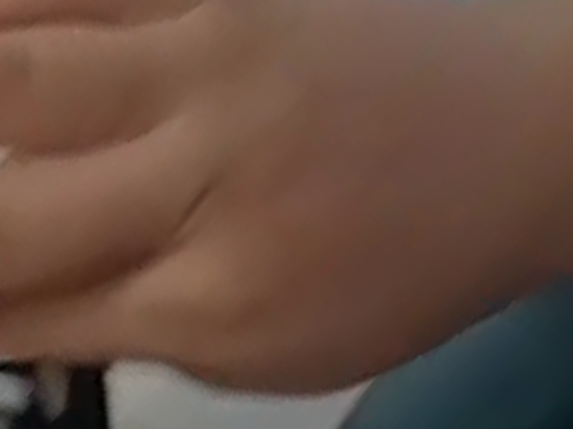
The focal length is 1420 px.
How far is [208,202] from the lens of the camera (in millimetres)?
202

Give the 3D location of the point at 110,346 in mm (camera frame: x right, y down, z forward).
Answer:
(-27, 20, 217)

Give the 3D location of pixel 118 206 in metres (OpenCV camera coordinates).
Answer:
(-0.023, -0.001, 0.198)

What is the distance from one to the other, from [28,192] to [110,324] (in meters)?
0.028

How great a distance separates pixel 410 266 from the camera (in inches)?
9.12

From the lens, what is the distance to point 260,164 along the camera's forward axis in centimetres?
20.5

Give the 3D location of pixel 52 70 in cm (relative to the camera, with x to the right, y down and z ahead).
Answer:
(-3.2, -2.0, 19.4)

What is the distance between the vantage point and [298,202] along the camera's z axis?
0.211 m

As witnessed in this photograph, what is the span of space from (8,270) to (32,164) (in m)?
0.015

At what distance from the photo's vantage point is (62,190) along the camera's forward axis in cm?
19.7

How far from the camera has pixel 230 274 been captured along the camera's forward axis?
211 mm

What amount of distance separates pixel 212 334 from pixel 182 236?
0.069 ft

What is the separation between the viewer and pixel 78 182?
0.645 ft

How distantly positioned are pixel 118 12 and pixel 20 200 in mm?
32

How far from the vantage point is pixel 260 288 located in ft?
0.706

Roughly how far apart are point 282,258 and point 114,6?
0.148ft

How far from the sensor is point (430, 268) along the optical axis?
0.235 metres
